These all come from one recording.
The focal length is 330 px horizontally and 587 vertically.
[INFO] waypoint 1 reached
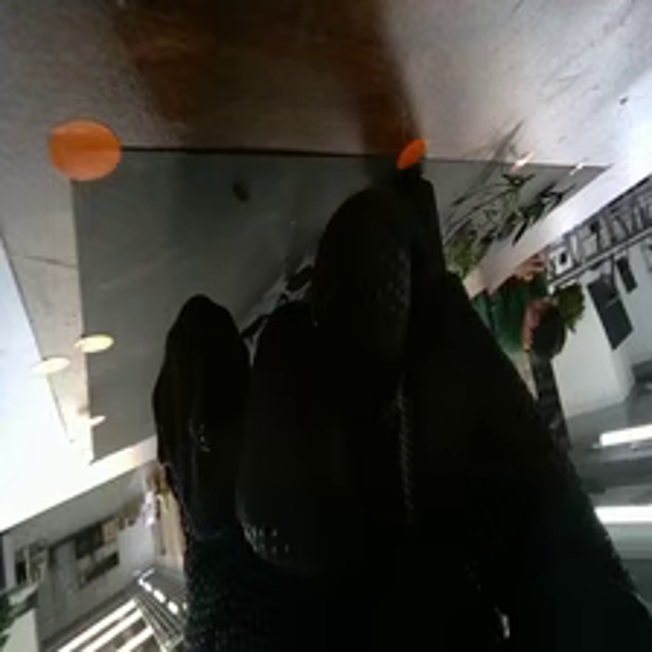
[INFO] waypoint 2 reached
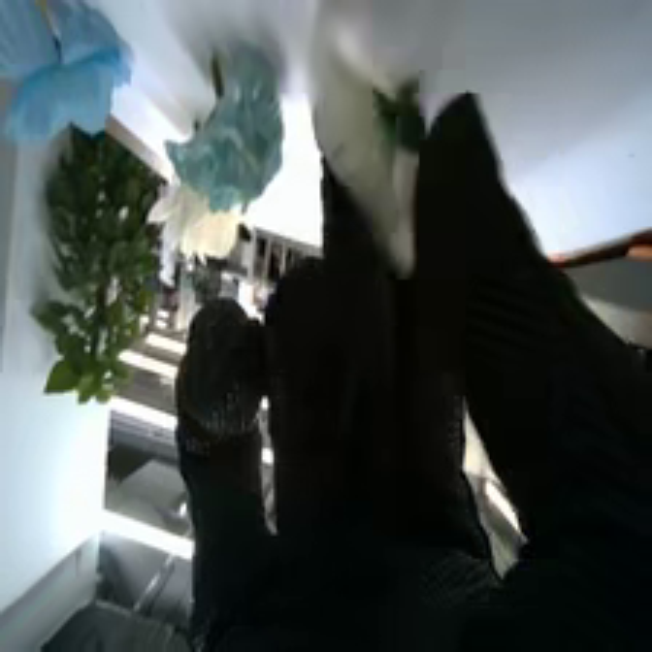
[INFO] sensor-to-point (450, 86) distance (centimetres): 10.7
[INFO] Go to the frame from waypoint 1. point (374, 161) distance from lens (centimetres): 12.8
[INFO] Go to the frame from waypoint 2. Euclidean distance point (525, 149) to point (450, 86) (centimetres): 4.2
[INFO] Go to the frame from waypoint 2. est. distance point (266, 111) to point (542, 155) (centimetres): 10.7
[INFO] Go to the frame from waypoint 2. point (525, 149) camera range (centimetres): 12.7
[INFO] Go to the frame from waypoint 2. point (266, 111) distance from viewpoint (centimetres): 12.4
